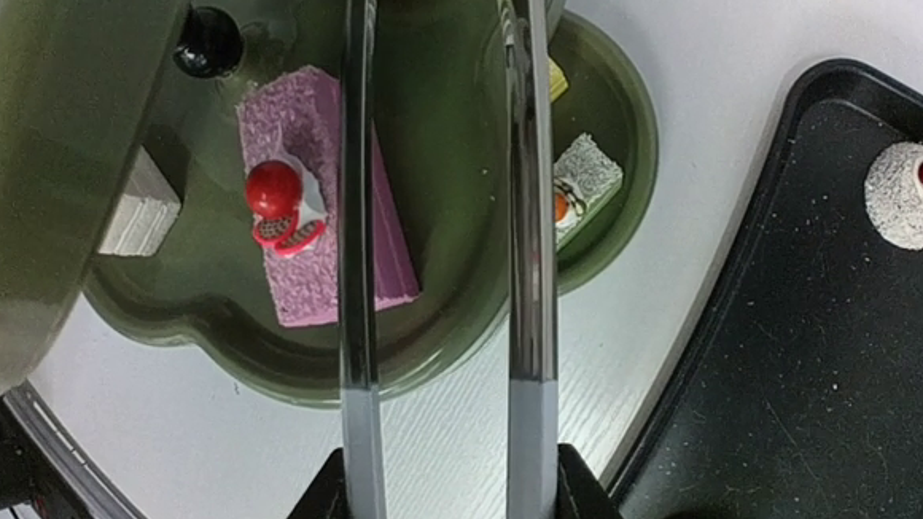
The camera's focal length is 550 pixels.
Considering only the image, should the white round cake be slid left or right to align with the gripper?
left
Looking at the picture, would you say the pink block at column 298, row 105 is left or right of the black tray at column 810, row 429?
left
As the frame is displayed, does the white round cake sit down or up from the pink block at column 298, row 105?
down
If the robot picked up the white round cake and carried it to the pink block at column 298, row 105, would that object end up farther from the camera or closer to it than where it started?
closer
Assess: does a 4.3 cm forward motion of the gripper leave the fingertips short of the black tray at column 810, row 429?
yes
